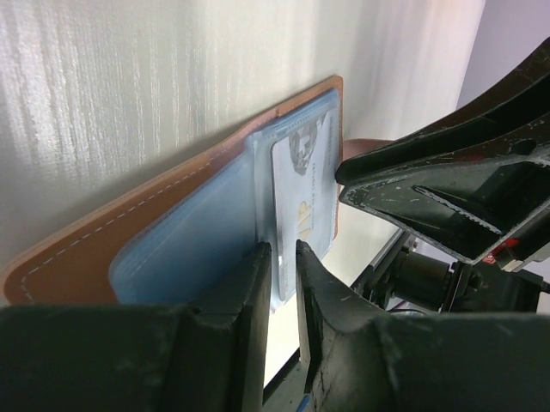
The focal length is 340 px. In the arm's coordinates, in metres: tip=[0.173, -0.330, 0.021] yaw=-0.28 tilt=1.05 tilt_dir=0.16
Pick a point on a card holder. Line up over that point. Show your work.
Card holder: pixel (195, 244)
Going straight down, the gripper lands at: (279, 248)
Gap right in the picture ≈ -0.046 m
Gap up in the picture ≈ 0.028 m
Picture right, in the arm's axes = (cos(yaw), sin(yaw)) = (cos(-0.28), sin(-0.28)) = (0.961, -0.276)
Picture up, in the arm's axes = (-sin(yaw), cos(yaw)) = (0.276, 0.961)
Move = gap right * picture right + gap up * picture up = -0.046 * (0.961, -0.276) + 0.028 * (0.276, 0.961) = (-0.036, 0.040) m
New position = tip + move = (0.173, -0.330) + (-0.036, 0.040) = (0.137, -0.290) m
Distance to move = sqrt((-0.036)^2 + 0.040^2) = 0.054 m
Lined up before moving (within 0.02 m)? 0.054 >= 0.02, so no
